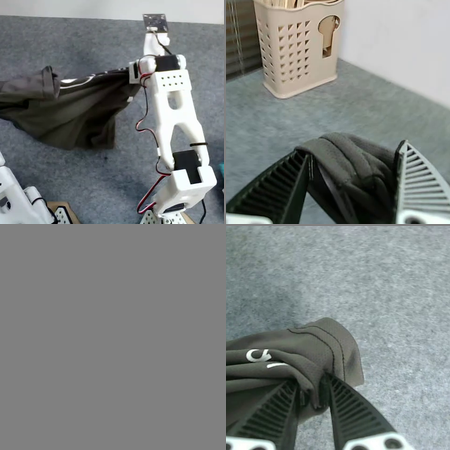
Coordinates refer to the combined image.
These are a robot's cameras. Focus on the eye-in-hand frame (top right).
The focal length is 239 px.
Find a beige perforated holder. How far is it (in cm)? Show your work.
Location: (298, 49)
Endpoints: (296, 94), (297, 8)
Span in pixels = √((297 − 296)² + (94 − 8)²) = 86 px
True span ≈ 14.9 cm
Distance from the camera = focal length × true span ÷ span in pixels = 239 × 14.9 ÷ 86 = 41.4 cm
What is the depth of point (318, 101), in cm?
43.6
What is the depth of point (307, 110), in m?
0.414
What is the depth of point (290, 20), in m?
0.361
